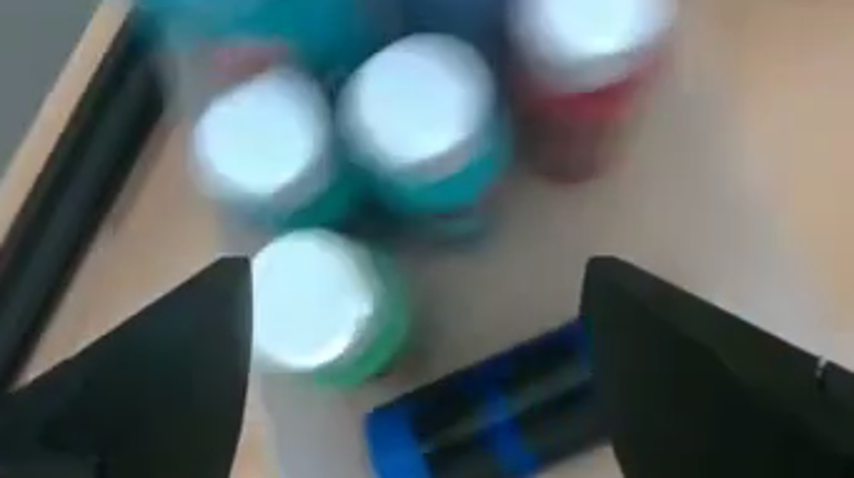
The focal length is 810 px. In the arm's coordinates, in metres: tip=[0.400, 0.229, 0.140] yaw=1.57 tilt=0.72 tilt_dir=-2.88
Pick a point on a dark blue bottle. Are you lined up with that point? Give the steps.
Dark blue bottle: at (484, 419)
Spot straight below the gripper: (496, 363)
Gap right in the image ≈ -0.003 m
Gap up in the image ≈ -0.015 m
Image right, in the arm's axes = (cos(yaw), sin(yaw)) = (cos(1.57), sin(1.57)) = (0.001, 1.000)
Image up, in the arm's axes = (-sin(yaw), cos(yaw)) = (-1.000, 0.001)
Move = gap right * image right + gap up * image up = -0.003 * (0.001, 1.000) + (-0.015) * (-1.000, 0.001) = (0.015, -0.003) m
Target = tip + move = (0.400, 0.229) + (0.015, -0.003) = (0.415, 0.226) m
Distance to move = sqrt(0.015^2 + (-0.003)^2) = 0.015 m
Lined up (within 0.02 m)? 0.015 < 0.02, so yes
